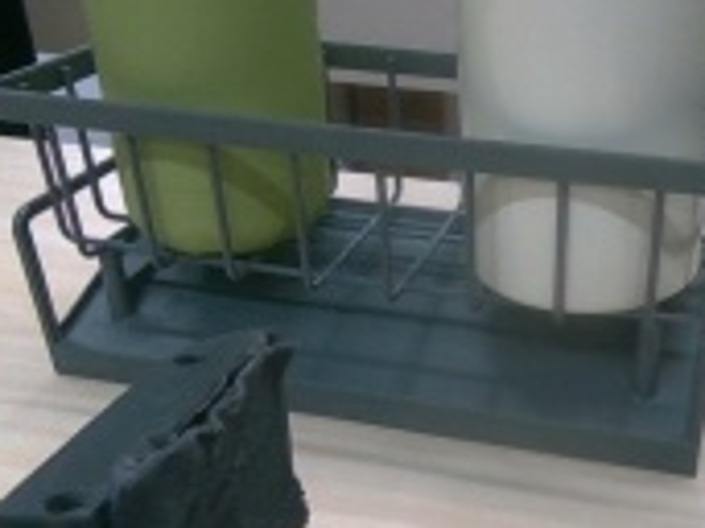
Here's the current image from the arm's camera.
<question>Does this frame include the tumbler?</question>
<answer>yes</answer>
